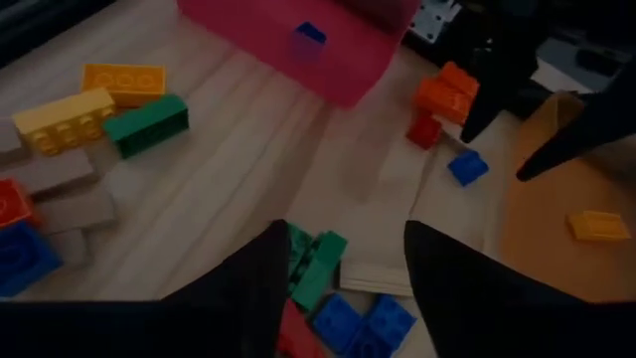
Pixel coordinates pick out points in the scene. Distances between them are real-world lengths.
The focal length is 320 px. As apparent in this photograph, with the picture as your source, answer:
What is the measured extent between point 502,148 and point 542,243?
13.1cm

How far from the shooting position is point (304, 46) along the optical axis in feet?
1.08

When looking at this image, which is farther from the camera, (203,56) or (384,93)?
(384,93)

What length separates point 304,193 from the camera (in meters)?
0.31

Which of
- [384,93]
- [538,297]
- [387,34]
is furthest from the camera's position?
[387,34]

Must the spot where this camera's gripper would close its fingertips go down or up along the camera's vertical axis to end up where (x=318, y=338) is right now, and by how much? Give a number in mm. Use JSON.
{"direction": "down", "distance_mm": 104}

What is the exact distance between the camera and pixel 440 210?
14.01 inches

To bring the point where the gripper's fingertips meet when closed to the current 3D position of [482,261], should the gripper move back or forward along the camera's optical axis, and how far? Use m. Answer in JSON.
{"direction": "back", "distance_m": 0.034}

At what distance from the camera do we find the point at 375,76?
33.1 centimetres

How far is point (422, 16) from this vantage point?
1.533 ft

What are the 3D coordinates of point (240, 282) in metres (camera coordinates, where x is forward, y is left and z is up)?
(0.064, 0.016, -0.020)

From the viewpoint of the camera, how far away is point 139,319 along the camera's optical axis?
0.116 feet

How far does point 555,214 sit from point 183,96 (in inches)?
18.15

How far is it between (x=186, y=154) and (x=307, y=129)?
0.12 meters

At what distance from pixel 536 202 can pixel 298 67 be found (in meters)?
0.34

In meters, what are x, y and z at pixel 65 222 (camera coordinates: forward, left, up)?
(0.227, 0.182, -0.029)

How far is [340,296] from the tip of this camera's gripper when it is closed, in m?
0.17

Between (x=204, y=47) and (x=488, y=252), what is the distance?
38.5cm

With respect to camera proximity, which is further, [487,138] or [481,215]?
[487,138]

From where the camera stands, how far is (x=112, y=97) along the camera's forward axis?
0.27 metres

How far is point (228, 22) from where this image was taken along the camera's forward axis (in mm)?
344

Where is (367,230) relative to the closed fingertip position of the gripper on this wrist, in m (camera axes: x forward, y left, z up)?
(0.208, -0.036, -0.028)

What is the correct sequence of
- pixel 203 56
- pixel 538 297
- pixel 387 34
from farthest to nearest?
pixel 387 34
pixel 203 56
pixel 538 297

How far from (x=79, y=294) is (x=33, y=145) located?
122mm

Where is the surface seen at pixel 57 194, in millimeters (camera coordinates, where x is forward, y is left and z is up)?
(243, 201, -9)

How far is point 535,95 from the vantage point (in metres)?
0.47

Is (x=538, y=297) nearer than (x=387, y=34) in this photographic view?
Yes
